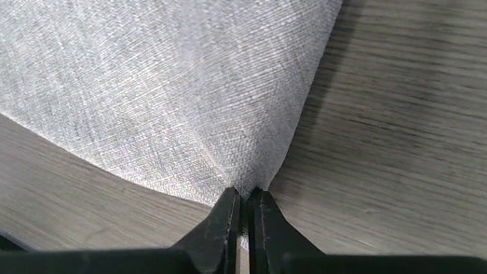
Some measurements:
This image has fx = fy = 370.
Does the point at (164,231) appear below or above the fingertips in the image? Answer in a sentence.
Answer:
In the image, the point at (164,231) is below the fingertips.
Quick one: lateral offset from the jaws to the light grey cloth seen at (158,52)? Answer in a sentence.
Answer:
With respect to the gripper tips, the lateral displacement of the light grey cloth seen at (158,52) is 0.037 metres left.
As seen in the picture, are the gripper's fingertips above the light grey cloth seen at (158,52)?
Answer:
No.
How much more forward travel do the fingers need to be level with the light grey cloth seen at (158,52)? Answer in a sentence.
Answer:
Only counting the approach direction, the light grey cloth seen at (158,52) is forward of the fingertip plane by 0.043 metres.
